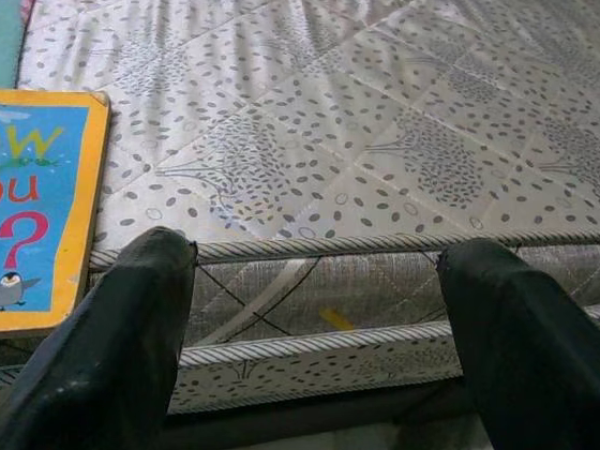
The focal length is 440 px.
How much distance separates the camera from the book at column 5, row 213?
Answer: 239 mm.
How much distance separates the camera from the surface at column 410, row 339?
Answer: 320 mm.
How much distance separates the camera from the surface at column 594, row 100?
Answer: 463 mm.
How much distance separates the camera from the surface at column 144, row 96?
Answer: 342 mm.
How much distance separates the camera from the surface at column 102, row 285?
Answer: 69 mm.
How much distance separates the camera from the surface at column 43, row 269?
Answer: 220 mm.
